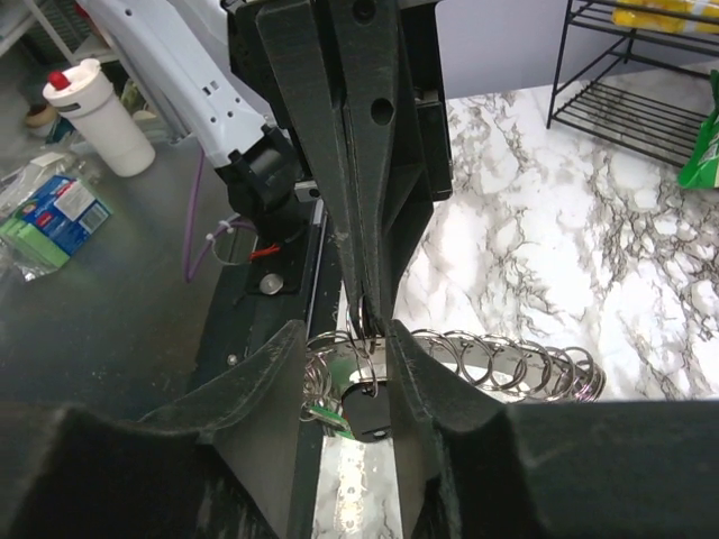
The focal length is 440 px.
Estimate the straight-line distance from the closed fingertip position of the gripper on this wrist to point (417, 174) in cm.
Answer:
8.1

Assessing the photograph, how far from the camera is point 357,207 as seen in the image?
0.163 metres

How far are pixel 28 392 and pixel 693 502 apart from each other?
0.661 meters

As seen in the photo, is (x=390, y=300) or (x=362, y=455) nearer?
(x=390, y=300)

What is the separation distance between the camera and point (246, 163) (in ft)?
1.498

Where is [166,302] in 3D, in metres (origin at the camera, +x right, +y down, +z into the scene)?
(-0.250, 0.039, 0.562)

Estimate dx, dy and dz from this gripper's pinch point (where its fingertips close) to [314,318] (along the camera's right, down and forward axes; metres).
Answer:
(-0.049, 0.033, 0.356)

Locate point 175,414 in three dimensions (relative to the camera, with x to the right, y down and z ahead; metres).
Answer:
(-0.031, 0.023, 0.072)

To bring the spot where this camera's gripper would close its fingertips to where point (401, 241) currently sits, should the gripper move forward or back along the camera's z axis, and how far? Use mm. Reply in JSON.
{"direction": "forward", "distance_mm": 45}

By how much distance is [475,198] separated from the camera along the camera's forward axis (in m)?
0.556

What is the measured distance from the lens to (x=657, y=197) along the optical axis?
49.8 cm

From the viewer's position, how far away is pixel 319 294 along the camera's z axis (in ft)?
1.715

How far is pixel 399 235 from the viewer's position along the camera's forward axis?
195 mm

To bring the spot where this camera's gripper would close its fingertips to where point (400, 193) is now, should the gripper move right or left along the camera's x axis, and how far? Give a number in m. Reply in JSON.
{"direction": "right", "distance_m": 0.022}

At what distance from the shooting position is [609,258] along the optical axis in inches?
18.35

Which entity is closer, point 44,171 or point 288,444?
point 288,444

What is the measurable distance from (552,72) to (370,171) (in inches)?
25.12

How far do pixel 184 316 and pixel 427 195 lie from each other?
42.7cm

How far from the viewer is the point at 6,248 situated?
0.625 metres

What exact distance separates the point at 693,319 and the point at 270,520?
0.465 metres

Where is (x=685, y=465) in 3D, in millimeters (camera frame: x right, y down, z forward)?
(22, 13, 30)

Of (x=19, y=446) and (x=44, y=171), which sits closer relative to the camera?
(x=19, y=446)

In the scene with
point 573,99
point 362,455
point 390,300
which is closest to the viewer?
point 390,300

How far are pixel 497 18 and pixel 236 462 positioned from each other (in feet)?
2.318

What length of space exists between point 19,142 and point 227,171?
2.639m

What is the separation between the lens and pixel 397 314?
48.1cm

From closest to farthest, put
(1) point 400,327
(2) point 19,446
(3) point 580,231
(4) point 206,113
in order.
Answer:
(2) point 19,446 < (1) point 400,327 < (4) point 206,113 < (3) point 580,231
